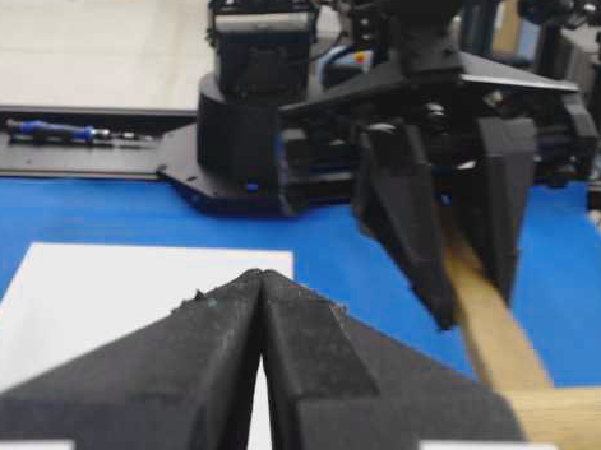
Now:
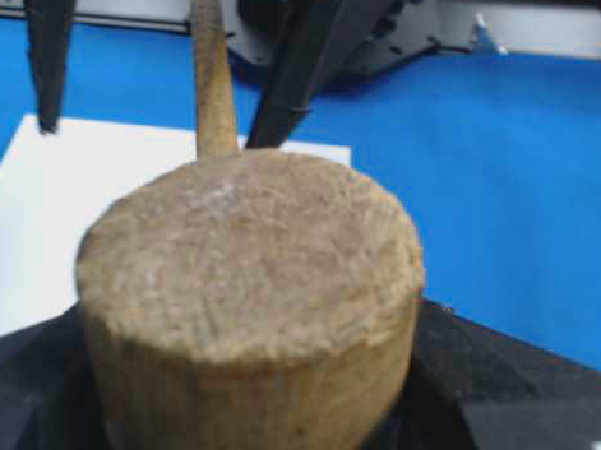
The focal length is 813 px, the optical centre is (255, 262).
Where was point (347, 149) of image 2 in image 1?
[290, 254]
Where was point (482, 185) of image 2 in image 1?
[401, 274]
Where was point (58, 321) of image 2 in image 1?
moved
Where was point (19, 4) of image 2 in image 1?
[22, 168]
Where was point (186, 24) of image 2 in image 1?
[158, 174]
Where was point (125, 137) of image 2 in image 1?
[113, 256]
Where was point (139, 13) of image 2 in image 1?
[120, 169]
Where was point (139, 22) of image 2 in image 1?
[120, 175]
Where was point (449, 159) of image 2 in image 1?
[374, 257]
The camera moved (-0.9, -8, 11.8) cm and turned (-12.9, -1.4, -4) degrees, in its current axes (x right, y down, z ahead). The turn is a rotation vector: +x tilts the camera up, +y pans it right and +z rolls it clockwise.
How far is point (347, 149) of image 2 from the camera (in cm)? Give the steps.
In image 1: (290, 254)
Lens distortion: small
Without the rotation = (290, 254) rotated by (12.9, 1.4, 4) degrees = (318, 71)
Shift in y = 71 - 149 = -78 px
Pixels from centre = 71 - 262 = -191 px
Depth = (focal length · move down - pixels from centre · move ahead) / shift = (813 · (-8) - (-191) · 11.8) / (-78) = (-6504 - (-2253.8)) / (-78) = -4250.2 / (-78) = 54.5 cm
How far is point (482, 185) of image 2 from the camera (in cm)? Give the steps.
In image 1: (401, 274)
Lens distortion: small
Without the rotation = (401, 274) rotated by (12.9, 1.4, 4) degrees = (430, 99)
Shift in y = 99 - 185 = -86 px
Pixels from centre = 99 - 262 = -163 px
Depth = (focal length · move down - pixels from centre · move ahead) / shift = (813 · (-8) - (-163) · 11.8) / (-86) = (-6504 - (-1923.4)) / (-86) = -4580.6 / (-86) = 53.3 cm
